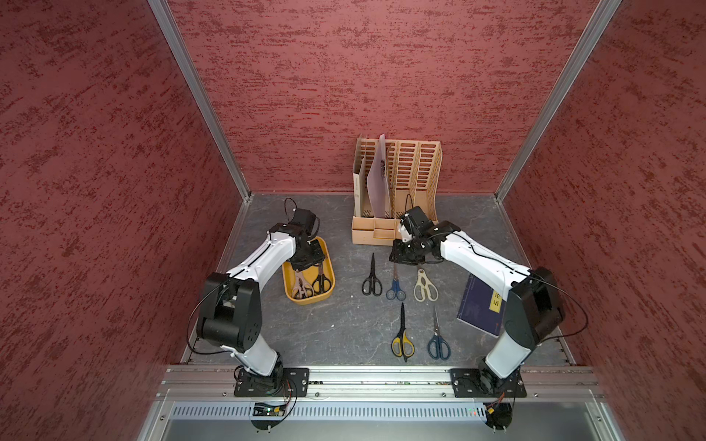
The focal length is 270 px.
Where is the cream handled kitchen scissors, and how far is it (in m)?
(424, 287), 0.933 m
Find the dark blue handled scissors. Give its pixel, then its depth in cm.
(437, 347), 81.4 cm
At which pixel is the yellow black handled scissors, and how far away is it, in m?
(402, 346), 0.814 m
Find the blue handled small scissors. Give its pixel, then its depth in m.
(396, 290), 0.933 m
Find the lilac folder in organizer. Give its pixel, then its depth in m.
(380, 203), 1.099 m
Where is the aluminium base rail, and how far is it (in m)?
(350, 387), 0.751 m
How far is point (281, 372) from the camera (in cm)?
69.4
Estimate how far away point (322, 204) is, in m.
1.202
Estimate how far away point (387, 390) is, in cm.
74.5
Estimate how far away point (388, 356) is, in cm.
80.4
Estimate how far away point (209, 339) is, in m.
0.469
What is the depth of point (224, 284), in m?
0.490
